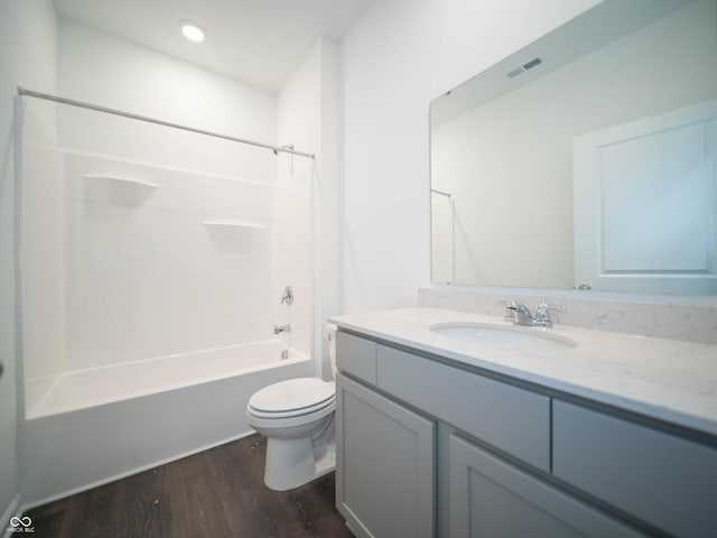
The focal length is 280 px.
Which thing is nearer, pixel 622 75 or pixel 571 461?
pixel 571 461

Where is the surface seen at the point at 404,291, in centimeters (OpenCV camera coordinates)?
(27, 13, 162)

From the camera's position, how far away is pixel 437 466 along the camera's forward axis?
808 millimetres

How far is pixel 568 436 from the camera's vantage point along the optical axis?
1.75ft

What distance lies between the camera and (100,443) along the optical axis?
149 centimetres

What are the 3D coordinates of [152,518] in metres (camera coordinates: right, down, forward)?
(-0.92, 1.12, 1.27)

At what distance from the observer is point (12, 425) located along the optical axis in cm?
130

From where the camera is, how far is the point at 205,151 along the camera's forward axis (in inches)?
97.9

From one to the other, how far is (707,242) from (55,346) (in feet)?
10.1

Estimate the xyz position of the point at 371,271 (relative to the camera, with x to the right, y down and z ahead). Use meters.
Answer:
(0.08, 0.02, 1.85)

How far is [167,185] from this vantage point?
2.29 m

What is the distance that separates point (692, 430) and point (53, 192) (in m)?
2.89

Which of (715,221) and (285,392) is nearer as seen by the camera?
(715,221)

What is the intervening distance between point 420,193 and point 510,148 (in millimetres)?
456

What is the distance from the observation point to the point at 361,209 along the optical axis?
1941mm

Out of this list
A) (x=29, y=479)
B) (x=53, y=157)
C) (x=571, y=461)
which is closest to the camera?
(x=571, y=461)

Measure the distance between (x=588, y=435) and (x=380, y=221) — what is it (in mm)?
1427

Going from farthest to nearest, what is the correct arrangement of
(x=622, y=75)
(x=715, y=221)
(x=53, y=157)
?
(x=53, y=157)
(x=622, y=75)
(x=715, y=221)

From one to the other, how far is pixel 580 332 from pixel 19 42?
2718 millimetres

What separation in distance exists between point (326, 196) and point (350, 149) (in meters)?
0.37

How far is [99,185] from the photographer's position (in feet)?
6.67

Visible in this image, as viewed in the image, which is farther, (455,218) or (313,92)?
(313,92)

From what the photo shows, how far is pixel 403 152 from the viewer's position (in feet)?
5.28
